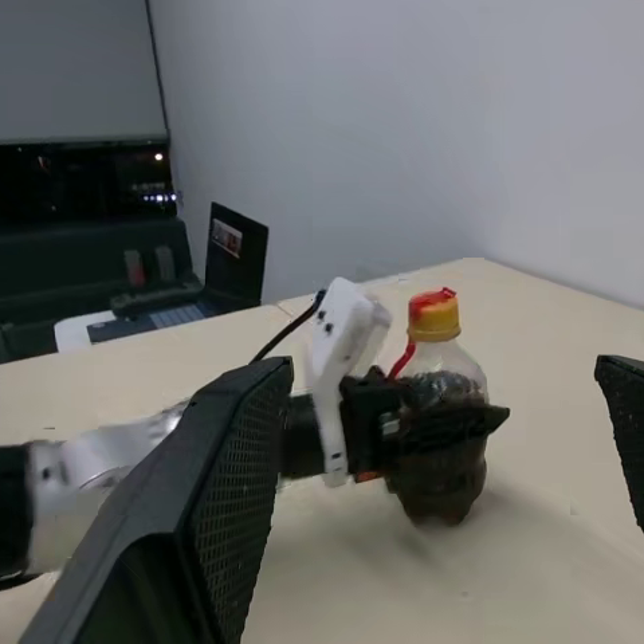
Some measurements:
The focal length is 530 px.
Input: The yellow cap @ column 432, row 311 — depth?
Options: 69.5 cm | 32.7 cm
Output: 32.7 cm
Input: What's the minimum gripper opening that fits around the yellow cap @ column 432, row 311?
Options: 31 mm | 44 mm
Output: 31 mm
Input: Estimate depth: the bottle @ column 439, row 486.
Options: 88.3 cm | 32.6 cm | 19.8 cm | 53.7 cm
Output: 32.6 cm
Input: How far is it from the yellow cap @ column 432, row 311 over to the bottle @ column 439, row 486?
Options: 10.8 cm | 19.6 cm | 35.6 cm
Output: 10.8 cm
